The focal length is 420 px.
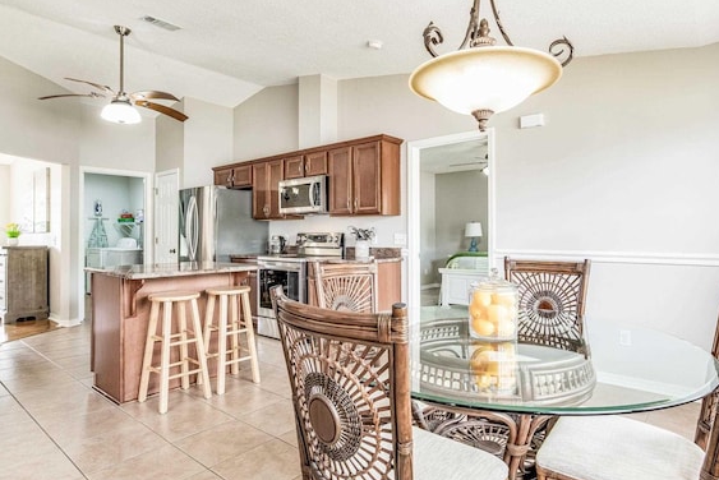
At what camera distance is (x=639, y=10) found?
2.58 metres

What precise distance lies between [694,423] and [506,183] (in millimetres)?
2171

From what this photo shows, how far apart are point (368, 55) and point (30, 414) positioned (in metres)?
3.88

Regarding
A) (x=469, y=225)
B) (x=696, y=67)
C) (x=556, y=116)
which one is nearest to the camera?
(x=696, y=67)

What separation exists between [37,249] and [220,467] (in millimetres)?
5359

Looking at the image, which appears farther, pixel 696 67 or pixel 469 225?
pixel 469 225

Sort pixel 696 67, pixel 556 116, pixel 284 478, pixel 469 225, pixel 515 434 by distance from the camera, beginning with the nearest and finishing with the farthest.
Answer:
pixel 515 434, pixel 284 478, pixel 696 67, pixel 556 116, pixel 469 225

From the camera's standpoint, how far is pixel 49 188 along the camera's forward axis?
611 centimetres

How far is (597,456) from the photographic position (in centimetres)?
130

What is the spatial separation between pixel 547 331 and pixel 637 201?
1743 millimetres

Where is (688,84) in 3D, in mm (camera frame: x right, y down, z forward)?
(2314, -1088, 2883)

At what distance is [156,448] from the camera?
7.65 feet

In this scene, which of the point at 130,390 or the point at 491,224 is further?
the point at 491,224

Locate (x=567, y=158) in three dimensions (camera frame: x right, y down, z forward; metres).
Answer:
(1.70, -0.66, 3.38)

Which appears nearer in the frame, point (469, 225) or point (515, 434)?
point (515, 434)

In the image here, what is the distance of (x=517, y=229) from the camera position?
12.0 feet

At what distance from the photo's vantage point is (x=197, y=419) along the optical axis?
2.70 m

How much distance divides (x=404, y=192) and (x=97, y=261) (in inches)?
246

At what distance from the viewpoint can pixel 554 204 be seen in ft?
11.3

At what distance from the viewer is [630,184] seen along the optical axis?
10.2 ft

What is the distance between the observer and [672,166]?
2.94 meters

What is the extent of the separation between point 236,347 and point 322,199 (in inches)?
76.8

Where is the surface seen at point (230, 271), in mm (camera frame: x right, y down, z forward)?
(-1016, 249, 3396)
